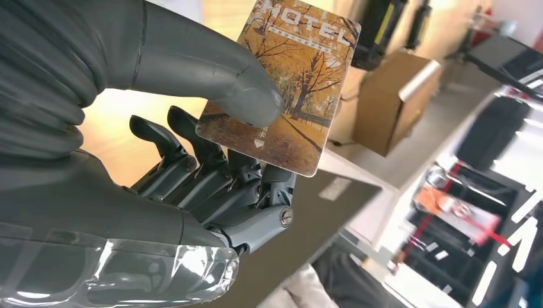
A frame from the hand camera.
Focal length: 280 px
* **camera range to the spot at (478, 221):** 67.7 centimetres
